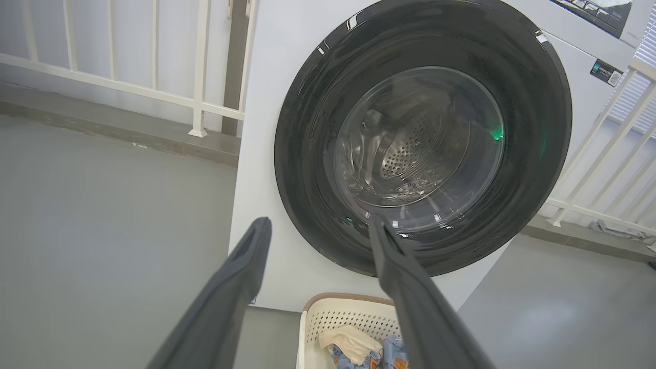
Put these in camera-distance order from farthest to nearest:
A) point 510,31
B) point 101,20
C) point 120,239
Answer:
point 101,20 > point 120,239 > point 510,31

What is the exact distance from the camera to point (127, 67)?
0.964 meters

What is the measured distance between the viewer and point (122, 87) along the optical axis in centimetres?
98.6

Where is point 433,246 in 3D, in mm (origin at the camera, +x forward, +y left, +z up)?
(456, -195, -131)

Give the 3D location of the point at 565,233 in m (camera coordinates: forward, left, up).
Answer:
(1.286, -1.269, -0.317)

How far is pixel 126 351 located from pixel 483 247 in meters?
0.650

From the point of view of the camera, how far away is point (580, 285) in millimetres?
1026

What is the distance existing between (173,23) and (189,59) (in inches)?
5.00

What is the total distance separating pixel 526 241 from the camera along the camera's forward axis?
1.245m

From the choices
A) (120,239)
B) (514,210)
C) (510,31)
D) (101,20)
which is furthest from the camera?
(101,20)

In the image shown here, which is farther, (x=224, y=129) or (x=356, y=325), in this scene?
(x=224, y=129)

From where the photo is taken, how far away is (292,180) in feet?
1.273

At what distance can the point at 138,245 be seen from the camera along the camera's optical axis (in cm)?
60.1

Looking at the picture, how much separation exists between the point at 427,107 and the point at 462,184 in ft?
0.553

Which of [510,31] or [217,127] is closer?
[510,31]

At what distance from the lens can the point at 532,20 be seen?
331 mm

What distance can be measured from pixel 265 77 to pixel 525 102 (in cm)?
36.4

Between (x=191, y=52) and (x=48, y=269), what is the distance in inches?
32.07

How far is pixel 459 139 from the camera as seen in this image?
0.427 m

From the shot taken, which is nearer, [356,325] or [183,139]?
[356,325]

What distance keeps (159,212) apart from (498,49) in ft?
2.763

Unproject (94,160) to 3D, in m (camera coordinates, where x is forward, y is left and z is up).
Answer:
(0.814, 0.763, 0.045)

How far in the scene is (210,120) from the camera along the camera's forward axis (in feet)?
3.574
